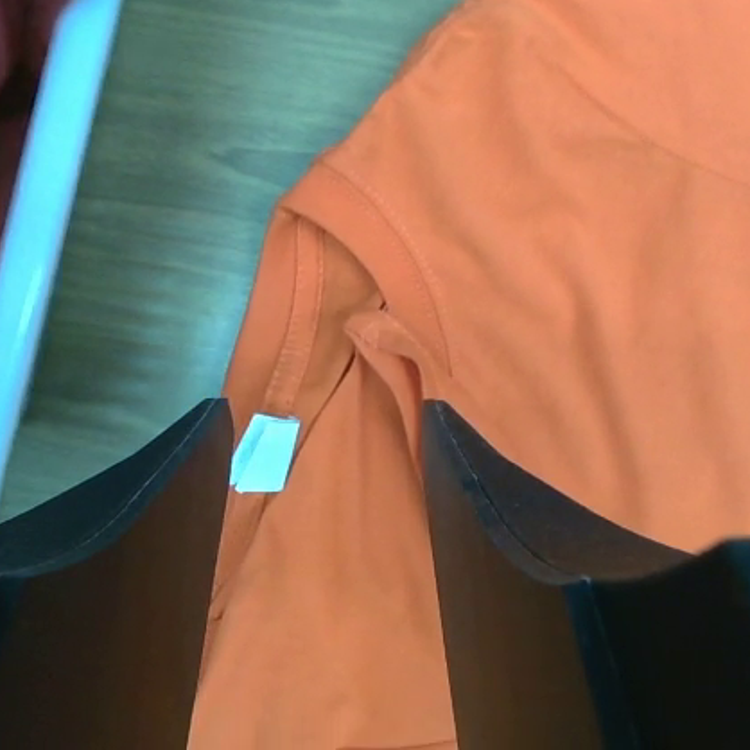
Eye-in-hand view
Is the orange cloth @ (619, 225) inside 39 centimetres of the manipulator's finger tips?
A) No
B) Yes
B) Yes
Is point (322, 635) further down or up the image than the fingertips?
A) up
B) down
B) down
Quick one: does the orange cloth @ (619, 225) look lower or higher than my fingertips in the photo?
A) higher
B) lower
A) higher
